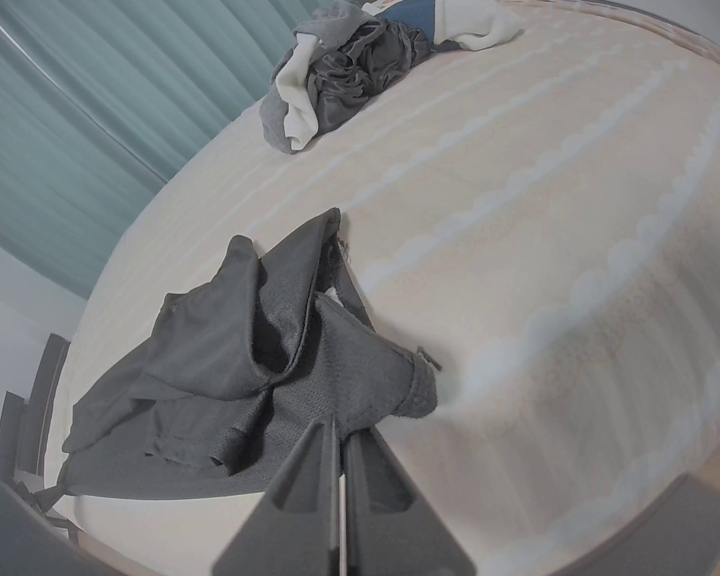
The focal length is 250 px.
Prompt: Depth of the spot at [224, 417] from the viewer (centimeters)?
Response: 12.7 centimeters

Prompt: Are the camera and the spot at [157, 141] separated by more than 200 centimeters? Reply YES or NO.
Response: NO

Prompt: What's the camera's distance to the spot at [352, 184] (centimeters)?
Response: 20.8 centimeters

Prompt: How much distance separates the camera from the spot at [319, 296] (centimeters)?
Response: 13.5 centimeters

